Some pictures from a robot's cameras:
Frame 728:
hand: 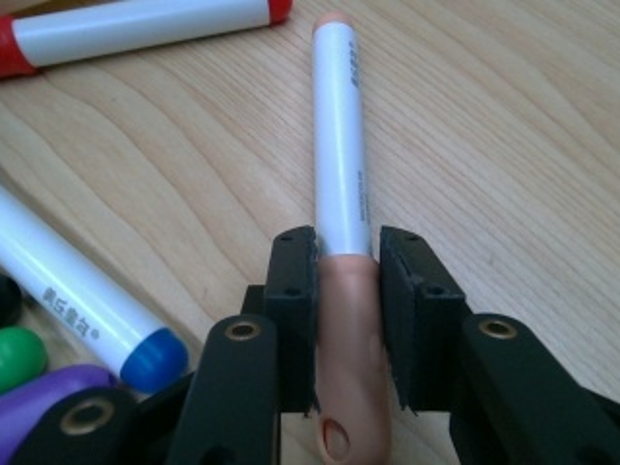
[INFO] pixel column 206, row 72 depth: 14.5 centimeters
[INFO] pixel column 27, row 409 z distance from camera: 8.6 centimeters
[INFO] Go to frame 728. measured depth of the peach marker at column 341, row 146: 10.0 centimeters
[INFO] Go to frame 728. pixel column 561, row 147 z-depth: 13.2 centimeters
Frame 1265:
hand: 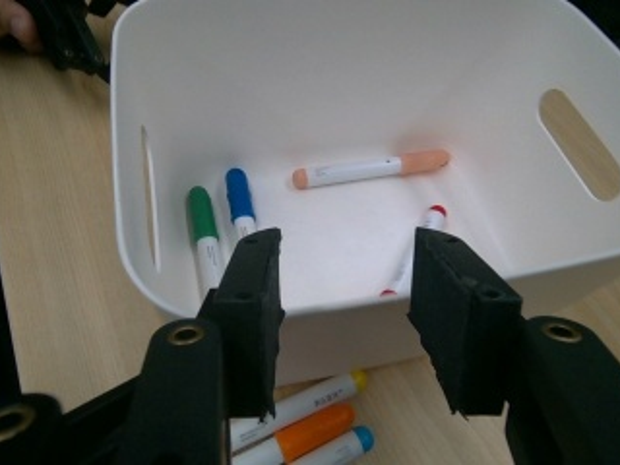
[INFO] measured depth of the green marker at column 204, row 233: 28.4 centimeters
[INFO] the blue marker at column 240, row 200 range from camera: 29.9 centimeters
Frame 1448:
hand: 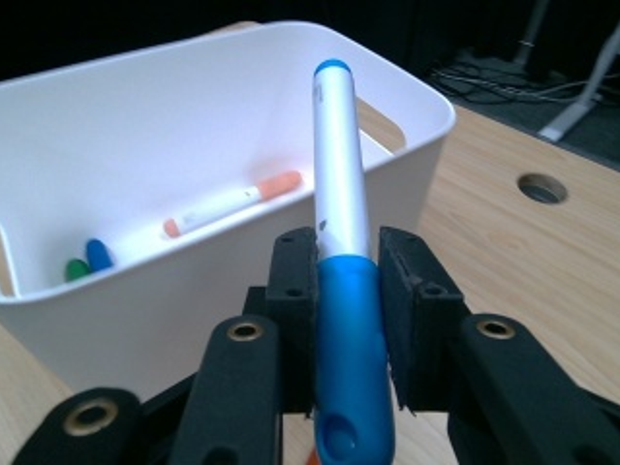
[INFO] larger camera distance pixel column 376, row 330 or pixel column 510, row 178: Pixel column 510, row 178
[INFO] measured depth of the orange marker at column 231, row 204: 37.7 centimeters
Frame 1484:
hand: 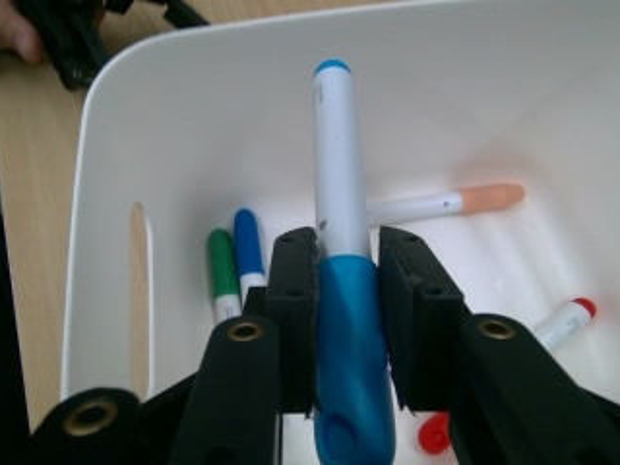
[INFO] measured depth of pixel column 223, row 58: 17.5 centimeters
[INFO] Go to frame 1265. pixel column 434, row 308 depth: 8.7 centimeters
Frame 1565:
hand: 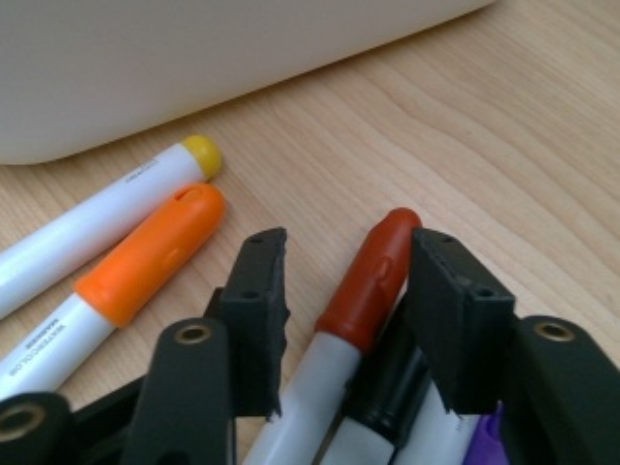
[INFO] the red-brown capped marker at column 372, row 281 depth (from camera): 11.6 centimeters
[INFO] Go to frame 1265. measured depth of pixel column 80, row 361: 25.3 centimeters
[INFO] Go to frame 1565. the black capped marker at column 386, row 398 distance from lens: 10.3 centimeters
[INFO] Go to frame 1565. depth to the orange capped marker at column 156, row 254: 11.5 centimeters
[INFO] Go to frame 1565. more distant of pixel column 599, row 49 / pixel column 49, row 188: Pixel column 599, row 49
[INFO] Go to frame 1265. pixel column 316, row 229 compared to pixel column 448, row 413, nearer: Pixel column 448, row 413
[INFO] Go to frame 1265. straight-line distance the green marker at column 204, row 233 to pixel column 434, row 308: 22.1 centimeters
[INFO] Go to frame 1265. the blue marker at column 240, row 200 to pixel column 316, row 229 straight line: 6.0 centimeters
